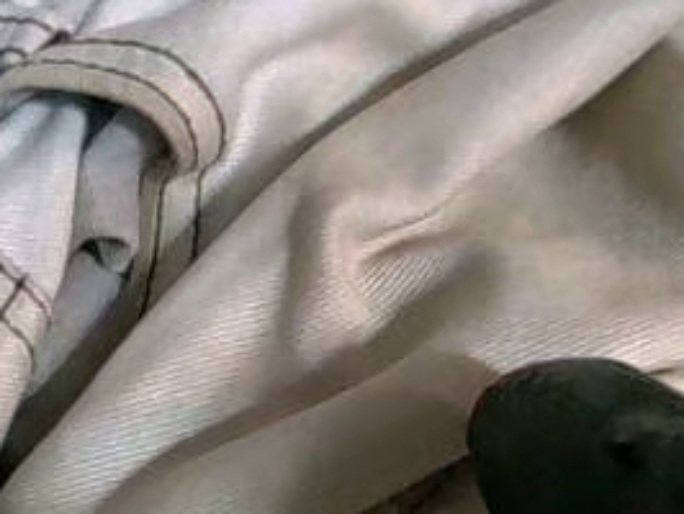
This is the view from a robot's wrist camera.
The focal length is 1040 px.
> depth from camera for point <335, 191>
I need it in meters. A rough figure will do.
around 0.13 m
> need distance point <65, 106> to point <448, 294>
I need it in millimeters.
around 56 mm
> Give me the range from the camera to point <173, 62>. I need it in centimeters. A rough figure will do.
around 13 cm
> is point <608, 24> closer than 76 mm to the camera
no
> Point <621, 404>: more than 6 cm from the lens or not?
yes
